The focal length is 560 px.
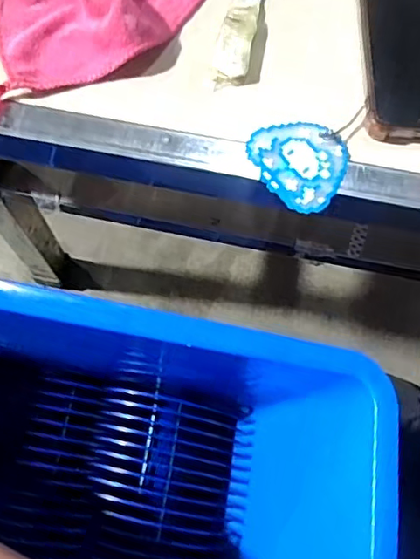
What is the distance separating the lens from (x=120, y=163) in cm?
35.2

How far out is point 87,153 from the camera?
0.35 m

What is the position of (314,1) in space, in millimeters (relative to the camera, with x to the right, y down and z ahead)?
(82, -216, 417)

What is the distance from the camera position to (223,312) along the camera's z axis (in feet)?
2.62

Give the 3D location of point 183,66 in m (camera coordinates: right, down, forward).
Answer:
(-0.018, -0.144, 0.364)

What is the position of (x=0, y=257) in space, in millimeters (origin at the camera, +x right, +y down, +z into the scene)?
(-309, -33, 820)

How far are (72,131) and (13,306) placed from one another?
116 mm

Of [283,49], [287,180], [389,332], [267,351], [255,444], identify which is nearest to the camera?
[287,180]

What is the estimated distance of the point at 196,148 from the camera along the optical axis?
1.140 feet

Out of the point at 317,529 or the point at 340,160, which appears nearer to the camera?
the point at 340,160

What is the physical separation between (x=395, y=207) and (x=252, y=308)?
0.47m

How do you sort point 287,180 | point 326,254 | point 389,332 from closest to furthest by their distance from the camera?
point 287,180, point 326,254, point 389,332

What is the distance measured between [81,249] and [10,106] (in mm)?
468

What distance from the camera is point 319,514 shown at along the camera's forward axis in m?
0.44

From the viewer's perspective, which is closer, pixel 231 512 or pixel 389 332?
pixel 231 512

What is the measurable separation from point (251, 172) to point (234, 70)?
7.4cm

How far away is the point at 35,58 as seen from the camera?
35.7 centimetres

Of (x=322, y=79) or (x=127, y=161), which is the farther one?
(x=322, y=79)

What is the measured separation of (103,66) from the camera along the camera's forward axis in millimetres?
356

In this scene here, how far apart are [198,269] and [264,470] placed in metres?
0.33

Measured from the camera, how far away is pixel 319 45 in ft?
1.43

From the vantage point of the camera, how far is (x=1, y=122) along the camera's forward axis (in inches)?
13.77

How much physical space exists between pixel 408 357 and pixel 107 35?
618 millimetres
